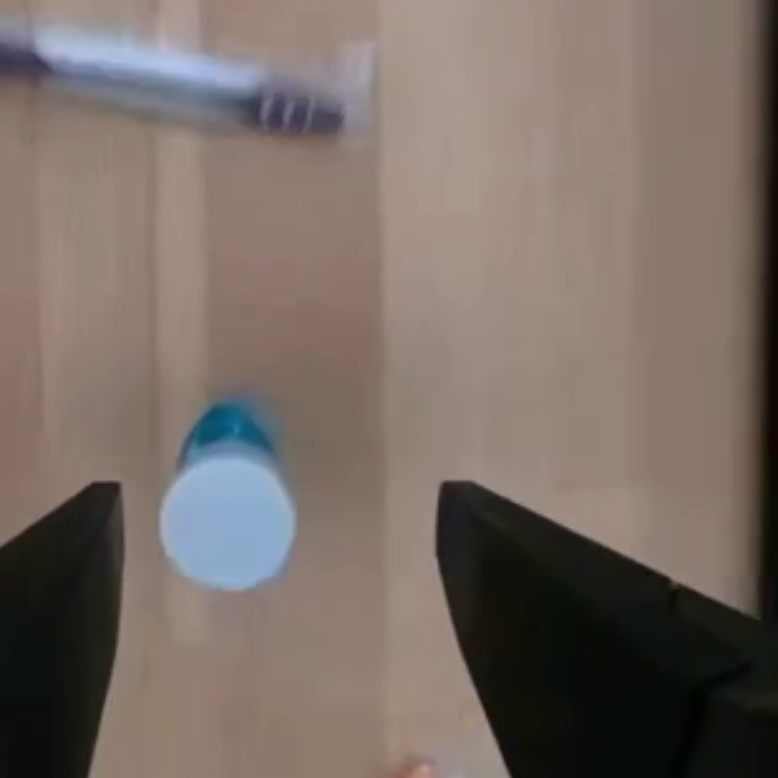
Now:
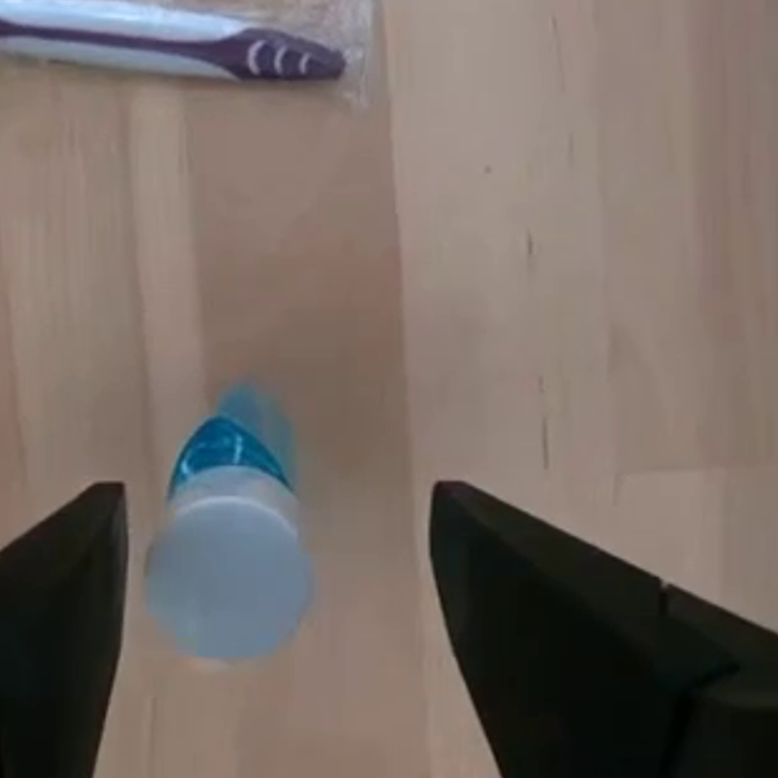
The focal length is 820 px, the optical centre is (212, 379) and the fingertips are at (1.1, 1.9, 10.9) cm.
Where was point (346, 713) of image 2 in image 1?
[316, 682]
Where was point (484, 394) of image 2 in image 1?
[451, 406]
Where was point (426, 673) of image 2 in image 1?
[389, 647]
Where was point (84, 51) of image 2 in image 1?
[120, 95]
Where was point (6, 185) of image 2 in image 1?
[44, 205]
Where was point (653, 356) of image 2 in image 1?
[596, 378]
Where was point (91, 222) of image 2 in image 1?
[117, 241]
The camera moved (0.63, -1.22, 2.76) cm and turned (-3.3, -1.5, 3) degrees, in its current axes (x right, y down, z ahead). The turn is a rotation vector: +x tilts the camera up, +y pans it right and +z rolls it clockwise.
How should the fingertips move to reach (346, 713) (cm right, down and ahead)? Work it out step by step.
In image 1: (316, 682)
Lens distortion: small
Corrected for the turn = (316, 682) rotated by (3.3, 1.5, -3) degrees = (350, 624)
Disparity in y = 624 - 713 = -89 px
Pixels from centre = 624 - 379 = 245 px
Depth = (focal length · move down - pixels from centre · move ahead) / disparity = (820 · (-1.22) - 245 · 2.76) / (-89) = (-1000.4 - 676.2) / (-89) = -1676.6 / (-89) = 18.8 cm
Right of the camera = (x - centre x) · depth / focal length = (346 - 212) · 18.8 / 820 = 3.1 cm
Down from the camera = (y - centre y) · depth / focal length = (713 - 379) · 18.8 / 820 = 7.7 cm
From the fingertips = (right, down, depth) - fingertips = (3.1, 7.7, 18.8) - (1.1, 1.9, 10.9) = (2.0, 5.8, 7.9) cm
Would closing now pinch that exact spot? no
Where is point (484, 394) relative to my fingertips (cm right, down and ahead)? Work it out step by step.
In image 1: (451, 406)
Lens distortion: small
Corrected for the turn = (451, 406) rotated by (3.3, 1.5, -3) degrees = (474, 346)
Disparity in y = 346 - 394 = -48 px
Pixels from centre = 346 - 379 = -33 px
Depth = (focal length · move down - pixels from centre · move ahead) / disparity = (820 · (-1.22) - (-33) · 2.76) / (-48) = (-1000.4 - (-91.08)) / (-48) = -909.32 / (-48) = 18.9 cm
Right of the camera = (x - centre x) · depth / focal length = (484 - 212) · 18.9 / 820 = 6.3 cm
Down from the camera = (y - centre y) · depth / focal length = (394 - 379) · 18.9 / 820 = 0.3 cm
From the fingertips = (right, down, depth) - fingertips = (6.3, 0.3, 18.9) - (1.1, 1.9, 10.9) = (5.2, -1.6, 8.0) cm
Would closing now pinch that exact spot? no
